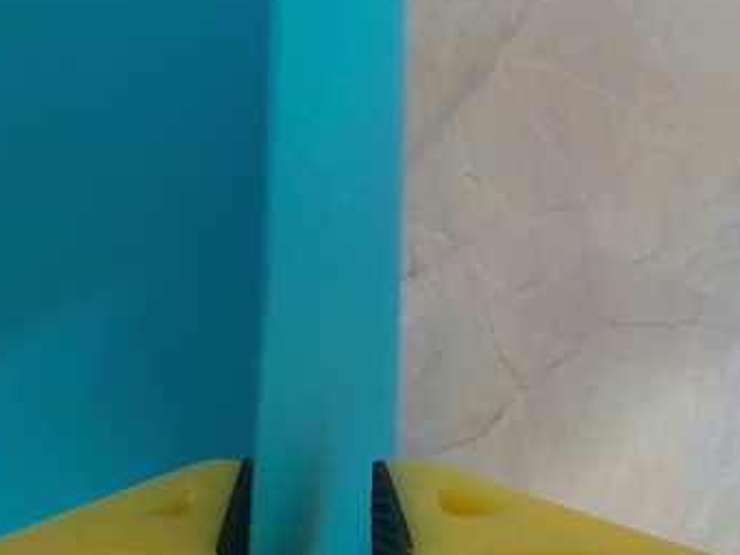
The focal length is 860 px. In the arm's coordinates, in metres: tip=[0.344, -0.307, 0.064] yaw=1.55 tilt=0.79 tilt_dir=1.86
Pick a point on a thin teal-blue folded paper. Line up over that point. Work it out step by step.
Thin teal-blue folded paper: pixel (18, 244)
Where the gripper would land: (113, 379)
Error right in the picture ≈ -0.012 m
Error up in the picture ≈ 0.024 m
Picture right, in the arm's axes = (cos(yaw), sin(yaw)) = (cos(1.55), sin(1.55)) = (0.021, 1.000)
Picture up, in the arm's axes = (-sin(yaw), cos(yaw)) = (-1.000, 0.021)
Move = error right × picture right + error up × picture up = -0.012 × (0.021, 1.000) + 0.024 × (-1.000, 0.021) = (-0.024, -0.011) m
New position = tip + move = (0.344, -0.307) + (-0.024, -0.011) = (0.320, -0.318) m
Distance to move = √((-0.024)² + (-0.011)²) = 0.026 m
Lined up already (within 0.02 m)? 0.026 ≥ 0.02, so no
